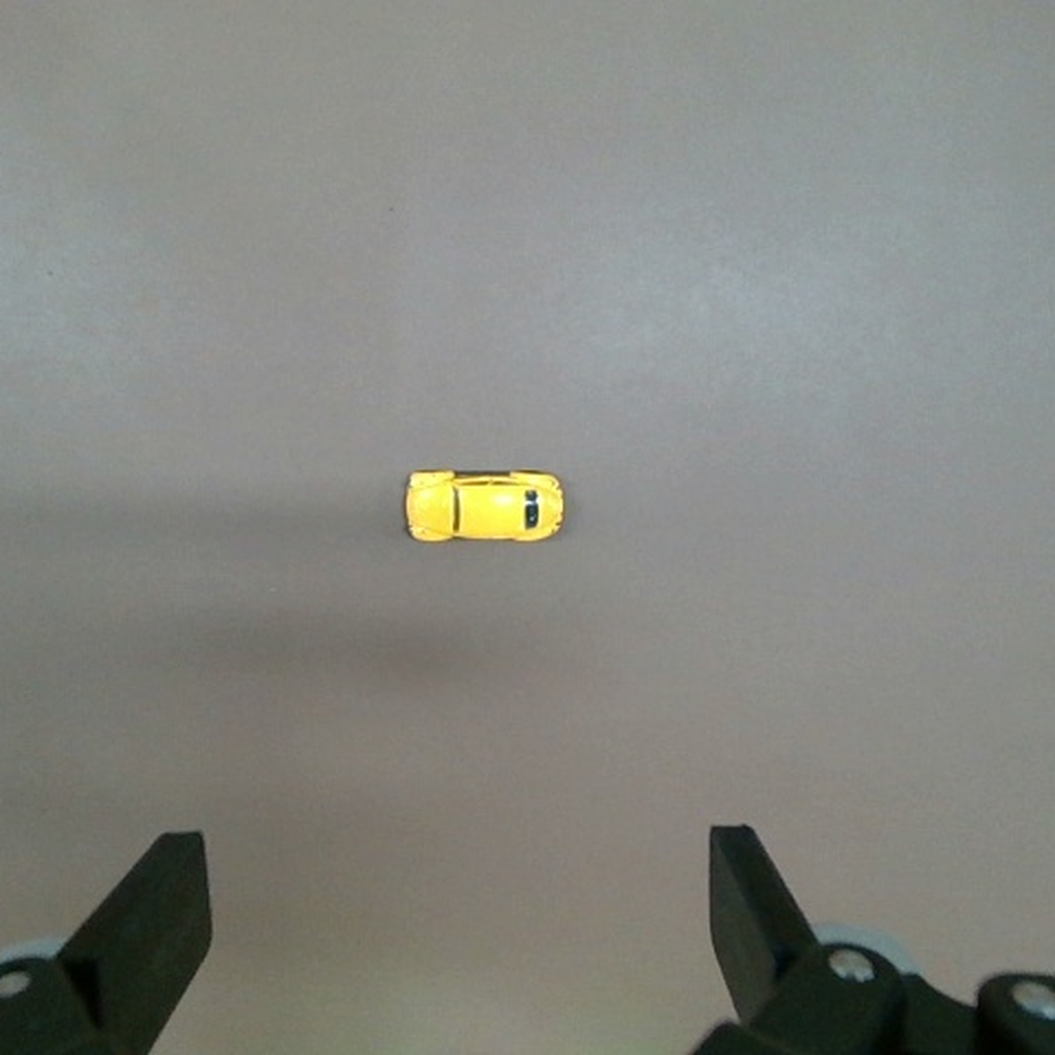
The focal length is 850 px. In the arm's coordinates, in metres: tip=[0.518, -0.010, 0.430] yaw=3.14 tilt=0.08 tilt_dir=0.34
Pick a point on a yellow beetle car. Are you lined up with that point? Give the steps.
Yellow beetle car: pixel (515, 506)
Where the gripper would land: (542, 533)
Error right in the image ≈ -0.017 m
Error up in the image ≈ 0.019 m
Image right, in the arm's axes = (cos(yaw), sin(yaw)) = (cos(3.14), sin(3.14)) = (-1.000, 0.002)
Image up, in the arm's axes = (-sin(yaw), cos(yaw)) = (-0.002, -1.000)
Move = error right · image right + error up · image up = -0.017 · (-1.000, 0.002) + 0.019 · (-0.002, -1.000) = (0.017, -0.019) m
New position = tip + move = (0.518, -0.010) + (0.017, -0.019) = (0.535, -0.029) m
Length of the move = √(0.017² + (-0.019)²) = 0.025 m
Lined up (within 0.02 m)? 0.025 ≥ 0.02, so no
